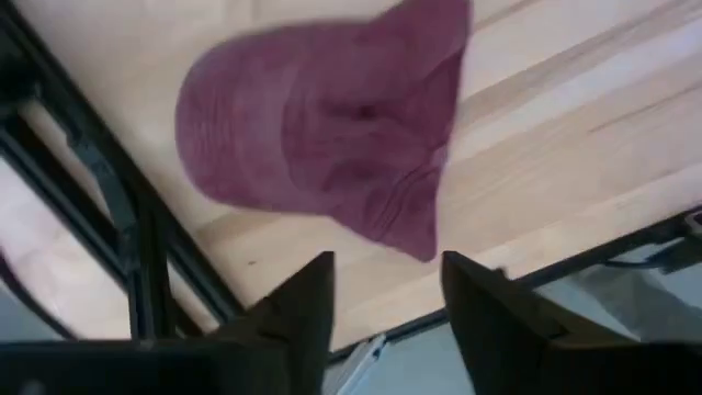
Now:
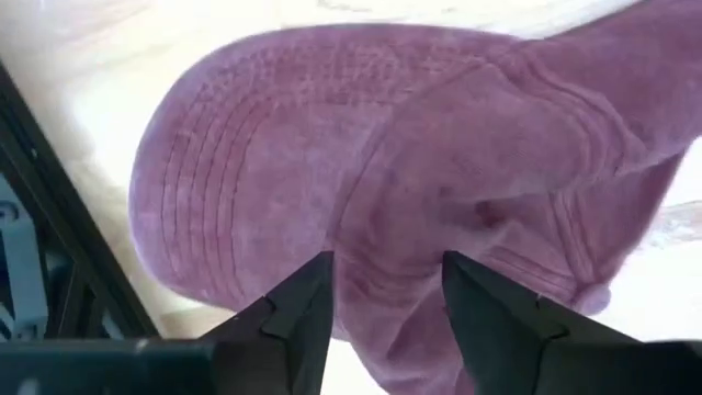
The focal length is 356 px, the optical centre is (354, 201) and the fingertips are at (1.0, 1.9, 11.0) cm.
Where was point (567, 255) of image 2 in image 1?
[415, 129]
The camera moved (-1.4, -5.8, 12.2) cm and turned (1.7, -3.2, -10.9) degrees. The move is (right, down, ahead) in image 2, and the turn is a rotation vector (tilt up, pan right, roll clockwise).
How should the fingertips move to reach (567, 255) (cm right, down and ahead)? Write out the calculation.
Match in image 1: (415, 129)
Lens distortion: small
With the camera's turn undone = (415, 129) rotated by (-1.7, 3.2, 10.9) degrees = (447, 154)
Parallax in x = 447 - 567 = -120 px
Pixels from centre = 447 - 354 = 93 px
Depth = (focal length * move right - pixels from centre * move ahead) / parallax = (356 * (-1.4) - 93 * 12.2) / (-120) = (-498.4 - 1134.6) / (-120) = -1633 / (-120) = 13.6 cm
Right of the camera = (x - centre x) * depth / focal length = (567 - 354) * 13.6 / 356 = 8.1 cm
Down from the camera = (y - centre y) * depth / focal length = (255 - 201) * 13.6 / 356 = 2.1 cm
Offset = (right, down, depth) - fingertips = (8.1, 2.1, 13.6) - (1.0, 1.9, 11.0) = (7.1, 0.2, 2.6) cm
Would the fingertips close on that exact spot? no
